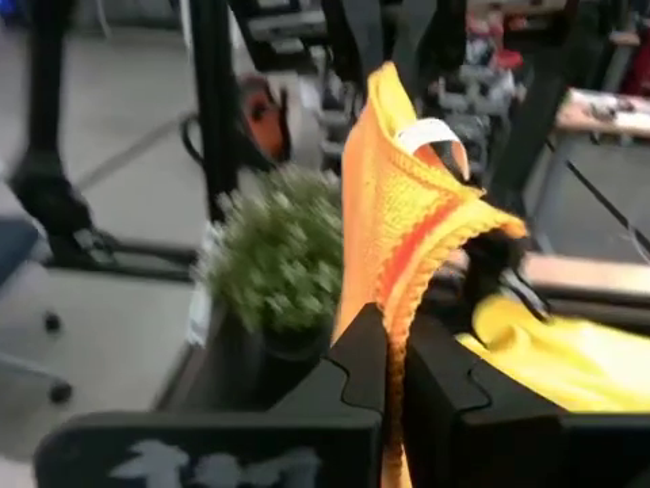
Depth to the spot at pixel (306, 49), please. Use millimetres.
roughly 268 mm

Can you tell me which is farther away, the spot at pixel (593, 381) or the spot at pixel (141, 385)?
the spot at pixel (141, 385)

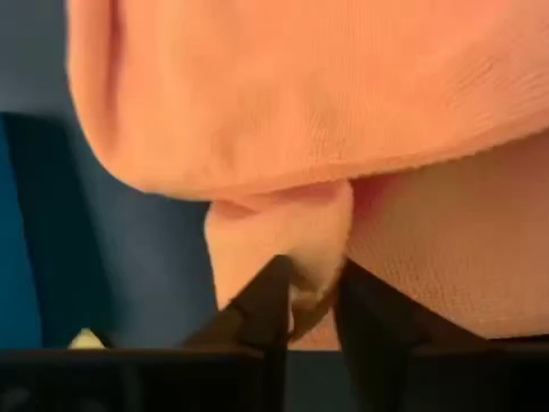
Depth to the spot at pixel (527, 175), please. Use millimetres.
roughly 108 mm

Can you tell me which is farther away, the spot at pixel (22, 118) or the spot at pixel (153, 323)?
the spot at pixel (22, 118)

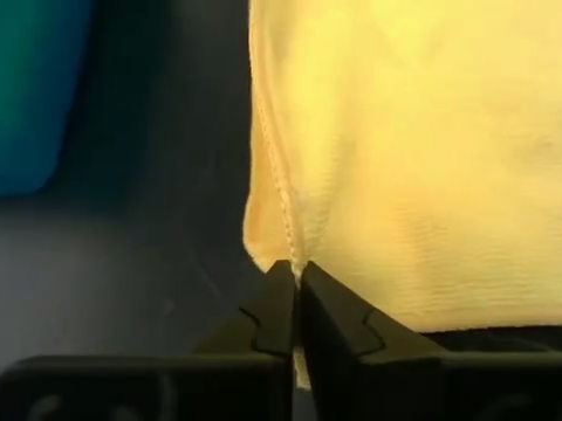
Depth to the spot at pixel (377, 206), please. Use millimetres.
roughly 134 mm

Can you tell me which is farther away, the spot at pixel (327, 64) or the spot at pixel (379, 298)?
the spot at pixel (327, 64)

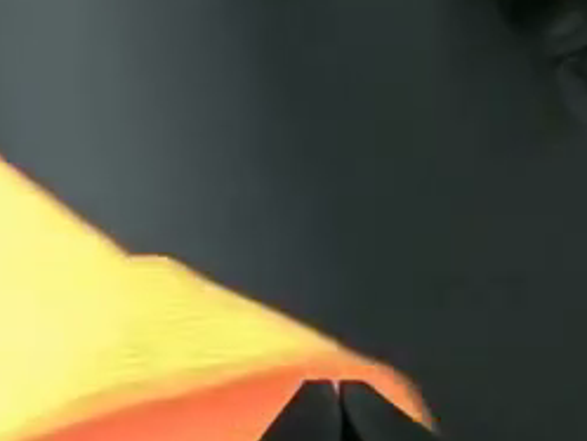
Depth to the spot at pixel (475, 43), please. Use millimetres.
roughly 229 mm

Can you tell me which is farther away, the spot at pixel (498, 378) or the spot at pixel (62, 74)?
the spot at pixel (62, 74)

